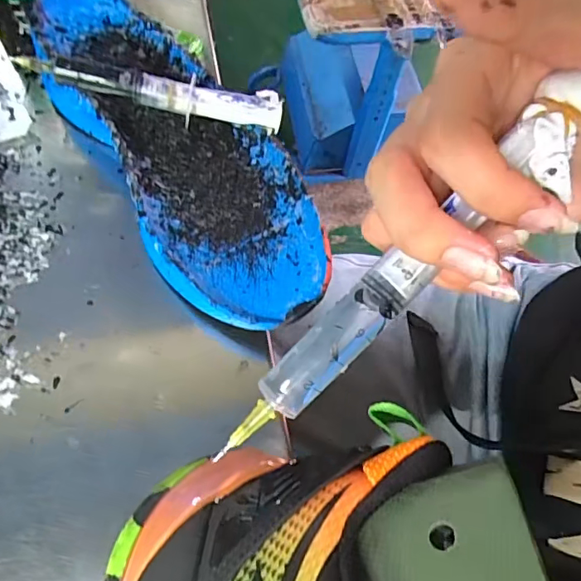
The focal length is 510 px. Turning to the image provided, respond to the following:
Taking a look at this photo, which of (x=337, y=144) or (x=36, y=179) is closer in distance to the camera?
(x=36, y=179)

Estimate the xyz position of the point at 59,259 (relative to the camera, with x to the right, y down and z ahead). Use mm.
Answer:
(-135, -18, 295)

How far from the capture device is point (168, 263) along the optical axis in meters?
0.277

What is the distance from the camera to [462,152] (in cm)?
14.7

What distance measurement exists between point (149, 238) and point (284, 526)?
0.578 ft

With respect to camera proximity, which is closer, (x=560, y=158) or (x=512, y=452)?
(x=560, y=158)

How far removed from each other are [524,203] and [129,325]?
0.690 ft

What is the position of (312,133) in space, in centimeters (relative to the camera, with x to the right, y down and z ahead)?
(4.7, -33.6, 109.8)

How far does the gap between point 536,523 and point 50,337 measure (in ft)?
0.964

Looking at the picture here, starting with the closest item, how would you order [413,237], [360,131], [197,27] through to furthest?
[413,237], [197,27], [360,131]

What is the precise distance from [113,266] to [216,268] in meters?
0.063

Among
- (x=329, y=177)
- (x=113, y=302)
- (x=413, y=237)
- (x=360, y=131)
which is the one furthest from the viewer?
(x=329, y=177)

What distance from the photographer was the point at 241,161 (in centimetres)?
31.9

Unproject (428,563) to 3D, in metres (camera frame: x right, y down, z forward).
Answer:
(0.042, 0.083, 0.153)

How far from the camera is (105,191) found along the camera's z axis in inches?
12.60

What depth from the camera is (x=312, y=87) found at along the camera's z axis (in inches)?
43.78

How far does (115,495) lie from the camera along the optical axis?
243 mm

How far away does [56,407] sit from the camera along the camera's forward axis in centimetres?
25.7

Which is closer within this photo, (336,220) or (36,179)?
(36,179)

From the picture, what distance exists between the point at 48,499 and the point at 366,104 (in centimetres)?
94.1

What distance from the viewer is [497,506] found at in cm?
15.4

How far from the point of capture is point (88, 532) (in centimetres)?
23.3

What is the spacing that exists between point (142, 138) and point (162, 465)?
7.49 inches
